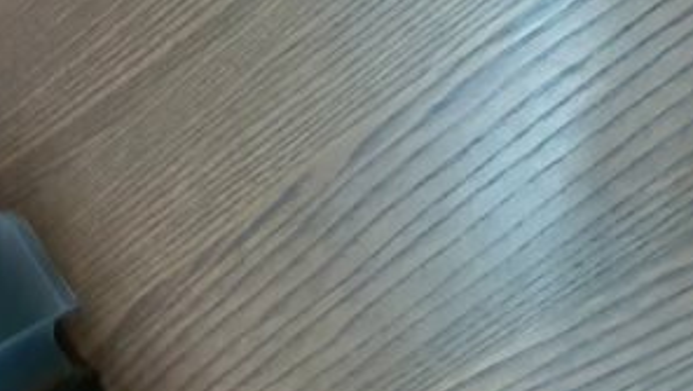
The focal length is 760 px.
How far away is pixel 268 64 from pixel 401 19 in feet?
0.23

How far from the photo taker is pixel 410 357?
37.4cm

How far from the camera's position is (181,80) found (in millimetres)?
394

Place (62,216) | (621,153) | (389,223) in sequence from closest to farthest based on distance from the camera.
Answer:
(621,153)
(389,223)
(62,216)

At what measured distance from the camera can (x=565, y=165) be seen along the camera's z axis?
329mm

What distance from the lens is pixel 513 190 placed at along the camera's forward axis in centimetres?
34.0

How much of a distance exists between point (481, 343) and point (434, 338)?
2.3 cm

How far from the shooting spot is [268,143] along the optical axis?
38.2 centimetres

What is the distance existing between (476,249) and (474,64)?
8.5 centimetres

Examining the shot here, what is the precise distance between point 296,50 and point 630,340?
0.675 feet

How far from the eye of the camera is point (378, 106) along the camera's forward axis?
14.06 inches

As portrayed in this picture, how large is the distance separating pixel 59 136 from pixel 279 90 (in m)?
0.13

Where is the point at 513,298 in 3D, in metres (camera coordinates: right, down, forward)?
(0.078, 0.048, 0.349)

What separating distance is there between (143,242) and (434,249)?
157 millimetres

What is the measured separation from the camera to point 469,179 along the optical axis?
1.139 ft

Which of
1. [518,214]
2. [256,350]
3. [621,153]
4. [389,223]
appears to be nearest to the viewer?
[621,153]

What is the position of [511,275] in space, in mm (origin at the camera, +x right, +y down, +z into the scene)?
(77, 37, 348)

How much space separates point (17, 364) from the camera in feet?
1.33

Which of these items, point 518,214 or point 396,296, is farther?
point 396,296

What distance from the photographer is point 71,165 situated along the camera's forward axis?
1.401 feet

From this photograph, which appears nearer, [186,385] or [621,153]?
[621,153]

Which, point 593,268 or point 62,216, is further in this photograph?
point 62,216

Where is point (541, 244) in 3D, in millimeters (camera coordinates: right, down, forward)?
(89, 22, 340)
